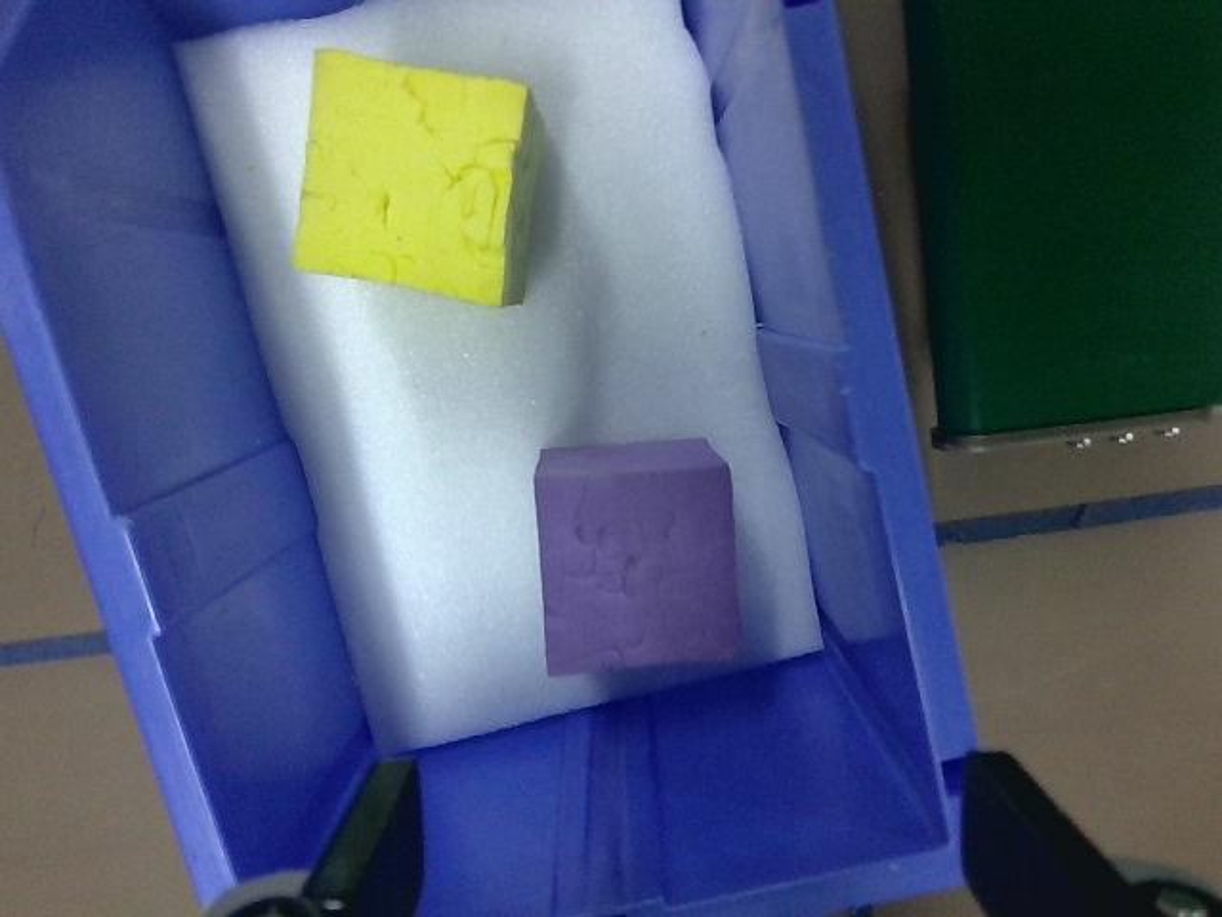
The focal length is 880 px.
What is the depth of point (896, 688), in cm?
24.0
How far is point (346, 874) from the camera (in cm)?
11.0
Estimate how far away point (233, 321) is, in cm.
29.7
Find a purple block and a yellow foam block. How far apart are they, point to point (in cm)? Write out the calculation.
Purple block: pixel (634, 516), depth: about 25.8 cm
Yellow foam block: pixel (422, 157), depth: about 24.4 cm
Offset across the image: about 11.6 cm
Depth offset = 25.8 - 24.4 = 1.4 cm
Total distance = sqrt(offset across the image^2 + depth offset^2) = sqrt(11.6^2 + 1.4^2) = 11.7 cm
